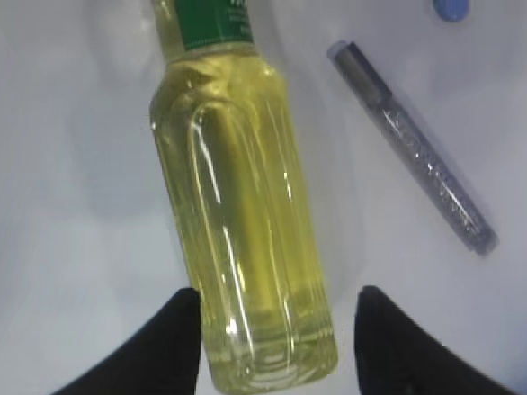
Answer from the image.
### Looking through the wrist camera, do I go up or down to face the silver glitter glue stick at [388, 114] head-on? Answer in JSON.
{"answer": "up"}

### Looking through the wrist camera, do I go up or down to face the bottle at [222, 128] head-on? Answer in JSON.
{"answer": "up"}

### is the gripper right of the silver glitter glue stick at [388, 114]
Answer in JSON.
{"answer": false}

### Distance the end effector must still advance to draw even with the silver glitter glue stick at [388, 114] in cm? Answer in JSON.
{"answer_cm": 12.2}

### Left or right: which way must the jaws travel to line up with the bottle at [222, 128]? Answer in JSON.
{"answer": "left"}

### Would the bottle at [222, 128] remain out ahead of the end effector after it moves 4 cm forward? Answer in JSON.
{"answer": true}

